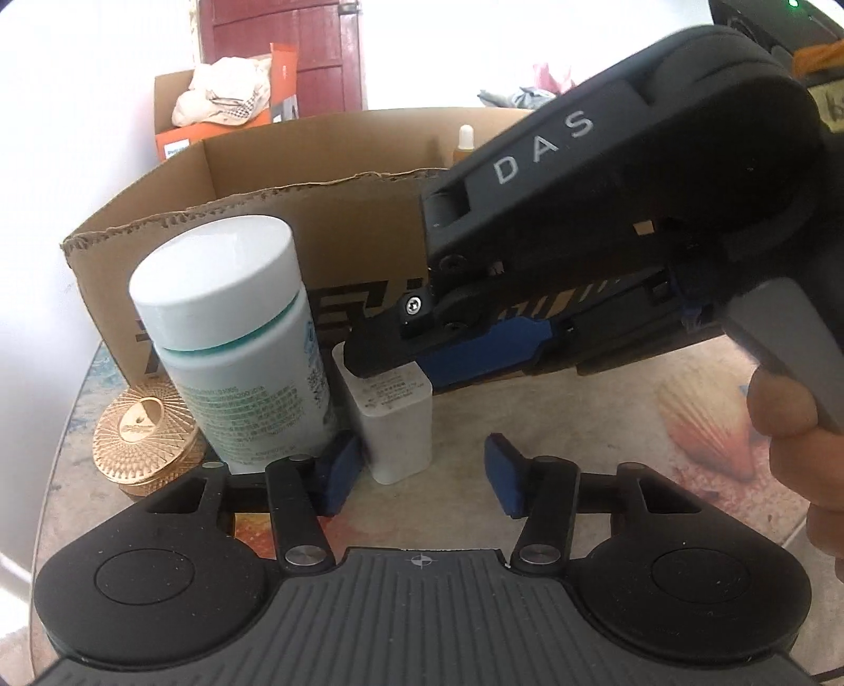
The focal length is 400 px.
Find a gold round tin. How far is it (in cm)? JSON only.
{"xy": [143, 433], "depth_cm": 12.2}
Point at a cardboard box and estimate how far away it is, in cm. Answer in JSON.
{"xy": [343, 232], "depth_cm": 13.0}
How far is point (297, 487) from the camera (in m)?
0.085
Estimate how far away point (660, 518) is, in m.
0.065
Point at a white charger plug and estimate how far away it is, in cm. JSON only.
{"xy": [399, 430], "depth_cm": 13.8}
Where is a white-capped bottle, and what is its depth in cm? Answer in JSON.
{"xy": [232, 338], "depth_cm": 8.9}
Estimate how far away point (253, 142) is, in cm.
27.0
